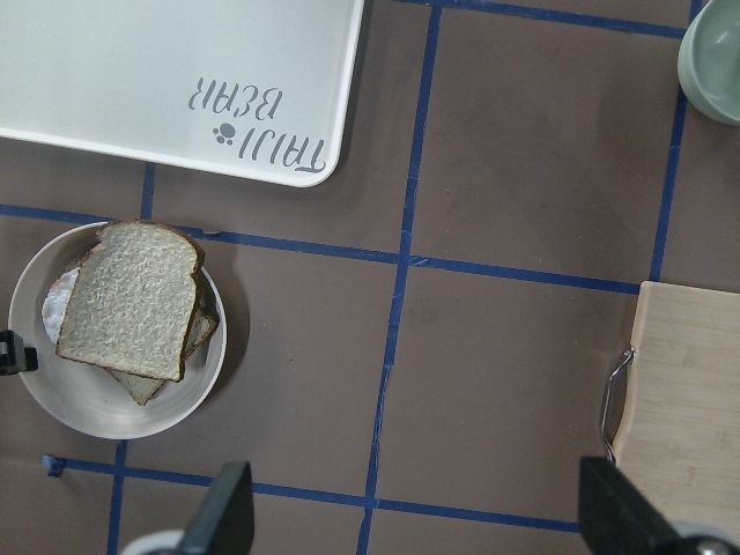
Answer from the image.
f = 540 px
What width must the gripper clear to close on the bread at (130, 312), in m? About 0.104 m across.
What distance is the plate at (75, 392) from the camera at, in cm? The depth is 50.5 cm.
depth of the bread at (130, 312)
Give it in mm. About 467 mm from the camera.
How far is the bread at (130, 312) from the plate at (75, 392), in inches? Approximately 4.4 in.
